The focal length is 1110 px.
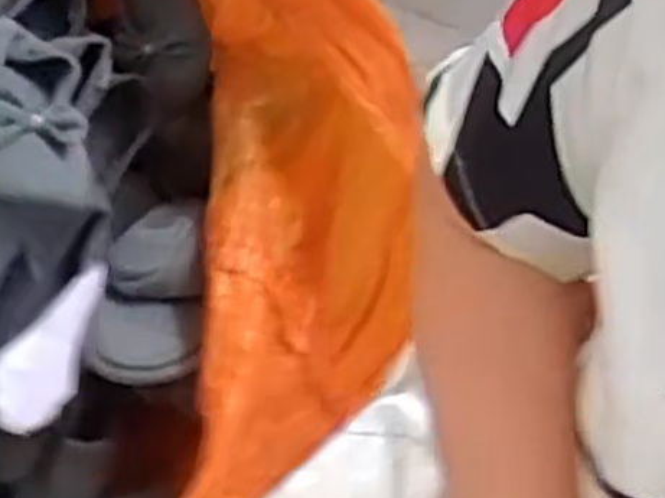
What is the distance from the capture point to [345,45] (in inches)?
37.38

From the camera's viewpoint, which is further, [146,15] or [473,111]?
[146,15]

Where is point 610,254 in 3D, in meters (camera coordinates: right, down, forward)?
(0.075, 0.001, 0.306)

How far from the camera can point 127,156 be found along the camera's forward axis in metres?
1.00

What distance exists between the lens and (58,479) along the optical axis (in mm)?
866

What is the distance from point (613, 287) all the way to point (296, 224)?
0.64m

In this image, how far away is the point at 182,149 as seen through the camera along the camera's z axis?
1081mm

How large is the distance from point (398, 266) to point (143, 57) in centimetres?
32.0

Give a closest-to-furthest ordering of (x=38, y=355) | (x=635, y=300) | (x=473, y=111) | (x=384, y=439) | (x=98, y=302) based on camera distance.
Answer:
1. (x=635, y=300)
2. (x=473, y=111)
3. (x=384, y=439)
4. (x=38, y=355)
5. (x=98, y=302)

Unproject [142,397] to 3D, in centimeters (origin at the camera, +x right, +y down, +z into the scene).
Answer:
(-15.4, 12.0, 89.2)

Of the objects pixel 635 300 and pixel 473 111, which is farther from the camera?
pixel 473 111

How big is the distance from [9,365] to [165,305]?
6.29 inches

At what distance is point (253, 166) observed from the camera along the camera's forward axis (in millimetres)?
922

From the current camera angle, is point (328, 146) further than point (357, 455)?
Yes

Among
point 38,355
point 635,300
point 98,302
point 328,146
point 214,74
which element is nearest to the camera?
point 635,300

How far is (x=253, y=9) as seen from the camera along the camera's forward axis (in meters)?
1.05

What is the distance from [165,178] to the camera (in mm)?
1073

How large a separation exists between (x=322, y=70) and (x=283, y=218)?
0.14 metres

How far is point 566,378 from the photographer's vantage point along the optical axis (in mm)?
461

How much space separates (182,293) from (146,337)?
0.170 ft

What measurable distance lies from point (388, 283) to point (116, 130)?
287mm

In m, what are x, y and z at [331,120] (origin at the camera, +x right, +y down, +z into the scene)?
(-0.001, -0.112, 0.967)

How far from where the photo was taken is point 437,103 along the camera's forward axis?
426mm
